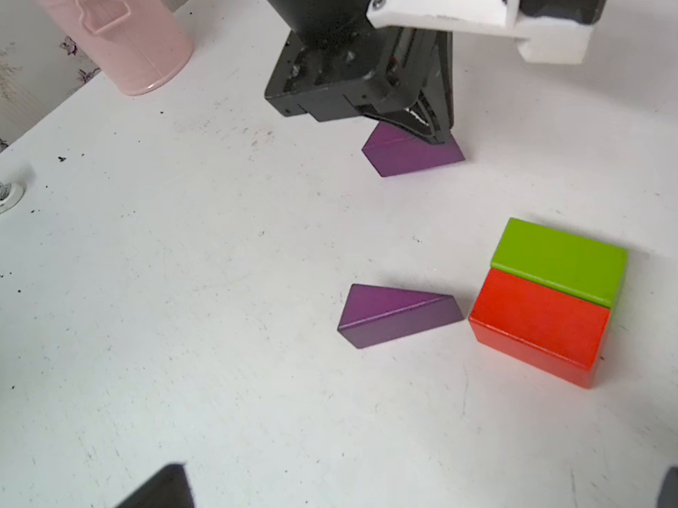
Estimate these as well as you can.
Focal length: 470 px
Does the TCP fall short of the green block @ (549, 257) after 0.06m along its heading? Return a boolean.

true

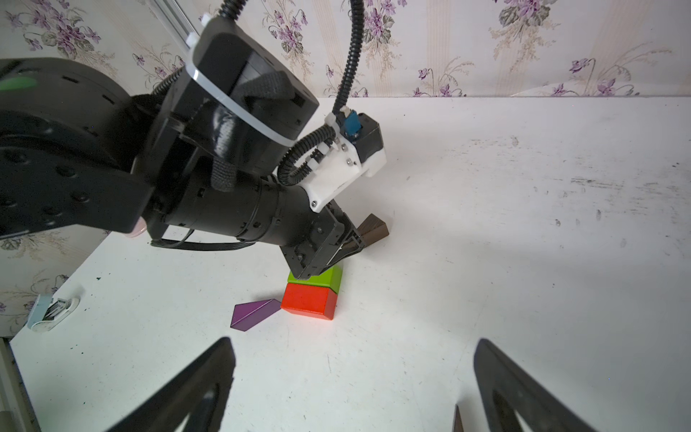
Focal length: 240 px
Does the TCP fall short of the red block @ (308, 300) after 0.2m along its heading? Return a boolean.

false

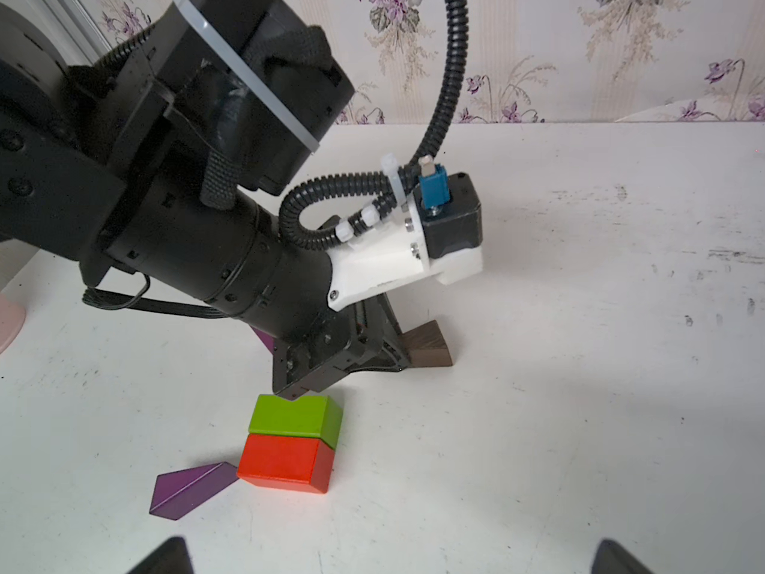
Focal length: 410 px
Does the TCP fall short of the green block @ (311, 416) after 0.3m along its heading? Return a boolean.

false

